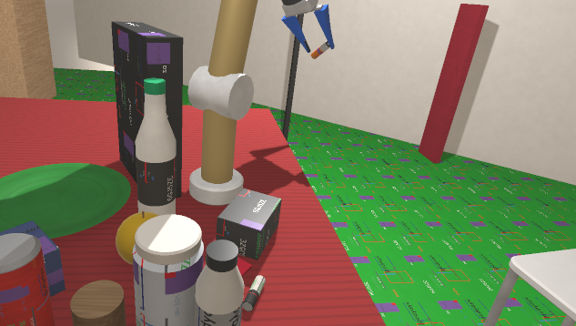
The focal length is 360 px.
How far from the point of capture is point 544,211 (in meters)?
2.501

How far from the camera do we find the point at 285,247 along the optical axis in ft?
1.885

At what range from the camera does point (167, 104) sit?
56.6cm

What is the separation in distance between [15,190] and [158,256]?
17.34 inches

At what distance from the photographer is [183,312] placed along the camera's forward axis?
0.368 metres

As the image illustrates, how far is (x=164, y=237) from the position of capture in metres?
0.350

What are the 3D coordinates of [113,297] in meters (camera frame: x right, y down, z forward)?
(-0.189, 0.144, 0.382)

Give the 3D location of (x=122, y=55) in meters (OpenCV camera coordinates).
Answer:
(-0.296, -0.191, 0.613)

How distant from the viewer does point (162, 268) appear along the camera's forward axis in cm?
33.7

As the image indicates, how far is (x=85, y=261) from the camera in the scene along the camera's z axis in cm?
48.2

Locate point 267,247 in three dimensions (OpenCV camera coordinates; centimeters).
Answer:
(-3.4, 12.9, 56.8)

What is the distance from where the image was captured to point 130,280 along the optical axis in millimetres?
465

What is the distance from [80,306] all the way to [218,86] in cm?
35.3

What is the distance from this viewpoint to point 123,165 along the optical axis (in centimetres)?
73.6

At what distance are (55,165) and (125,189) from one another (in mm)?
172
